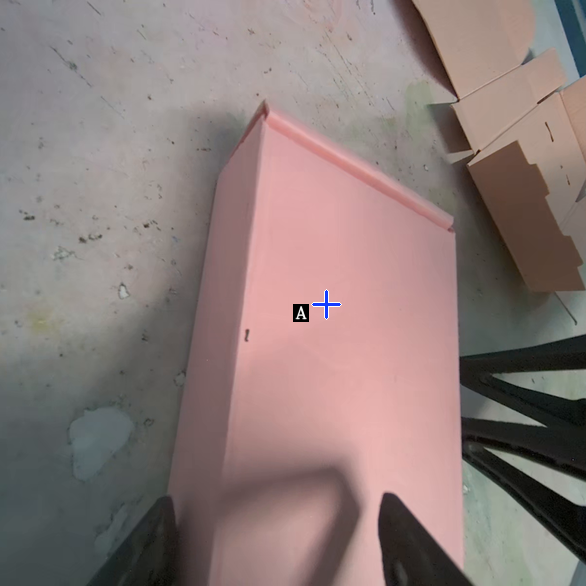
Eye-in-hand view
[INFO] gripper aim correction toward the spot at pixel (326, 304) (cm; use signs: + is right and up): (2, 4)
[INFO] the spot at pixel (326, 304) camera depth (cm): 11
